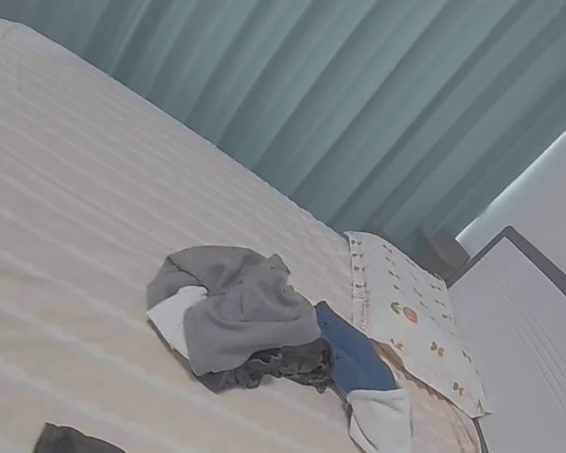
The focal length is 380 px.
- the spot at column 516, row 337 z distance from camera: 93.8 cm
- distance between the spot at column 198, row 441 and the spot at column 325, row 61: 150.2 cm
- distance between the spot at column 382, row 354 and the spot at column 153, row 112: 104.3 cm
